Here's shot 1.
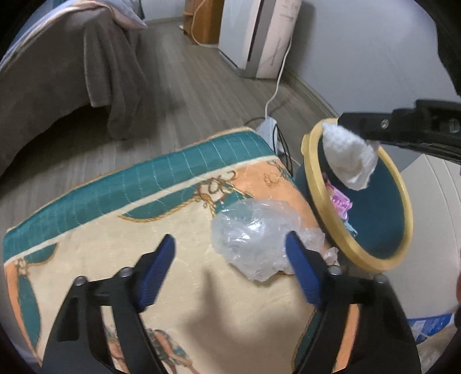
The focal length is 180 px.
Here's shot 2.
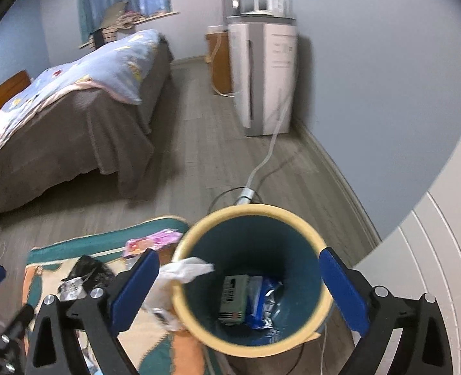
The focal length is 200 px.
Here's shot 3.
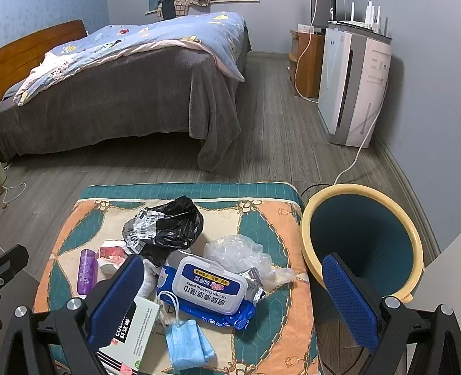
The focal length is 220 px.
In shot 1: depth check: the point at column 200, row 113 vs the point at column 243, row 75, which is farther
the point at column 243, row 75

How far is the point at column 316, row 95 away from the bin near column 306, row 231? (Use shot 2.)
656 mm

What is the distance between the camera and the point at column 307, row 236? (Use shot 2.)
316 mm

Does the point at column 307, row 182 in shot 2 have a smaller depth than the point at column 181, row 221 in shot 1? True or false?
false

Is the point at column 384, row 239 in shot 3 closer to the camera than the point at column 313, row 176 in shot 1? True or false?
false

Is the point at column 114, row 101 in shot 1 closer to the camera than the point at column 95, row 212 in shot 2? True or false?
true

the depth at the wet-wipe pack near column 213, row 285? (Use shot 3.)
272 mm

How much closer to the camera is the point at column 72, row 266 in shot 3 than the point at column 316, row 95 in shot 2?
379 mm

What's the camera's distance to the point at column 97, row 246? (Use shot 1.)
144 mm

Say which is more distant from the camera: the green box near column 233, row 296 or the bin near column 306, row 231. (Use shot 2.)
the green box

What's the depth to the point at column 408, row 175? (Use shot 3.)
694 mm

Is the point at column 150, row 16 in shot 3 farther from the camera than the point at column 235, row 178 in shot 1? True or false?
true

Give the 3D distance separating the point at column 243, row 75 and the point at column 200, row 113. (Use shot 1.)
383 mm

